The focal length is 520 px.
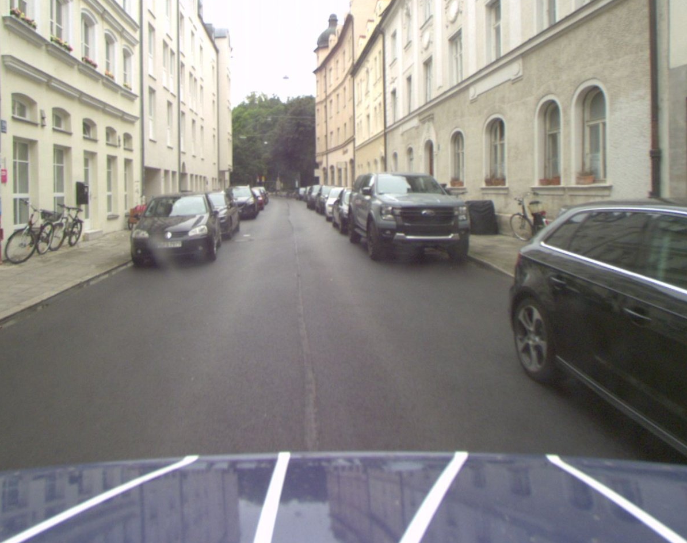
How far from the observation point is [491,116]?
49.9 feet

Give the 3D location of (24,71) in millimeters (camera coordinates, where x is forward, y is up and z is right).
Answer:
(9798, 4150, -6707)

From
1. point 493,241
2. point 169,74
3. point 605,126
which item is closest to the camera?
point 605,126

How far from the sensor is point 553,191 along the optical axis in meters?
11.9

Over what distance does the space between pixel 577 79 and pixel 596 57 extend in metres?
0.74

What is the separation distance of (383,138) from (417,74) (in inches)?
350

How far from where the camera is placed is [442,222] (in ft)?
34.1

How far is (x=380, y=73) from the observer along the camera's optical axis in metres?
32.2

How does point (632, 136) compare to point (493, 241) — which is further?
point (493, 241)

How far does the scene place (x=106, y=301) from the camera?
783 centimetres

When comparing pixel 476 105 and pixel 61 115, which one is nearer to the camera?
pixel 61 115

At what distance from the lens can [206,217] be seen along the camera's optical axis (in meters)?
11.2

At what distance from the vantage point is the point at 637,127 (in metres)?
9.14

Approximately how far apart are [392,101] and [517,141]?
16393 mm

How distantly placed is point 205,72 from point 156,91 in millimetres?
14434

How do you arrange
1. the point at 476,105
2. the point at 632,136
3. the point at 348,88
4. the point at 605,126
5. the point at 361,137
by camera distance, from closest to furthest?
1. the point at 632,136
2. the point at 605,126
3. the point at 476,105
4. the point at 361,137
5. the point at 348,88

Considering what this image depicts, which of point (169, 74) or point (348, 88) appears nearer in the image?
point (169, 74)

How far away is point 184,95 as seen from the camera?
2751cm

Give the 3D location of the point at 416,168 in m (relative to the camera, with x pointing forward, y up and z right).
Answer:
(24.15, 4.77, 3.20)

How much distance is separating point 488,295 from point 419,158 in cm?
1644

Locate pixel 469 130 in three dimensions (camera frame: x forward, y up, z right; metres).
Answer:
(17.02, 4.60, 3.98)

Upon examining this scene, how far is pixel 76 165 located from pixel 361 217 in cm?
767

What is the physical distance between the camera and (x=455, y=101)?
18.2 meters
